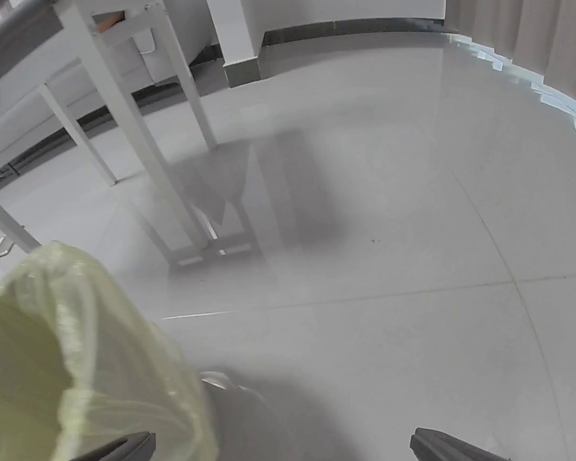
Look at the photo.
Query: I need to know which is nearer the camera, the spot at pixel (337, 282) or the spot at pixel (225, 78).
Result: The spot at pixel (337, 282)
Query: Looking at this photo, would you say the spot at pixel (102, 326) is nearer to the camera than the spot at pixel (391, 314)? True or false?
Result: True
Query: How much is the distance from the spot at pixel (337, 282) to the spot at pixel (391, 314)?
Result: 9.1 cm
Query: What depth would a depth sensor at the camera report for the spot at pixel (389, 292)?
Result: 37.2 cm
